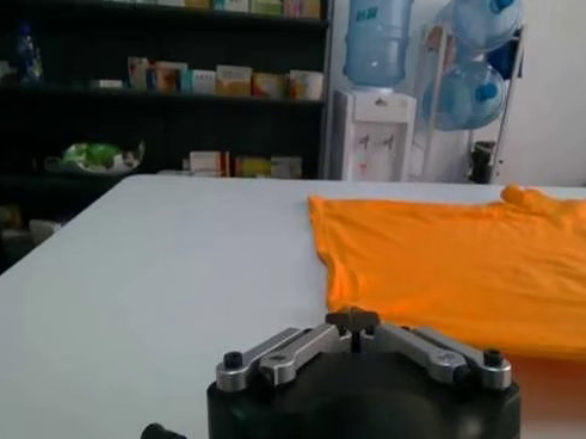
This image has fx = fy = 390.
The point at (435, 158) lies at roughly 2.02 m from the camera.
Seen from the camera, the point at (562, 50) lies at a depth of 1.87 m.
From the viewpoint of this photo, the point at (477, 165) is 1.93 m away.
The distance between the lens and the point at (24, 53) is 1.61 m.
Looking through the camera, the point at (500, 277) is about 0.40 m away.
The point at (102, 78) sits 1.82 m from the camera.
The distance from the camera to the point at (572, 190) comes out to 0.71 m.
